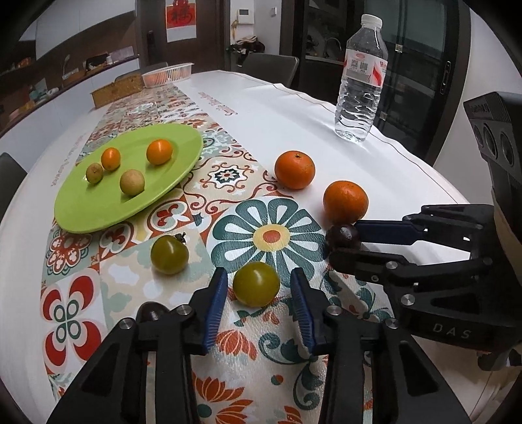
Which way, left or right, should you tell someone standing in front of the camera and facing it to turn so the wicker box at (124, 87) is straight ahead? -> right
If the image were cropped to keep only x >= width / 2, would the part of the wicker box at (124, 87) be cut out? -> yes
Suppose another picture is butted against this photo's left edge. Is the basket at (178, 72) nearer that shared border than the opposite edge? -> yes
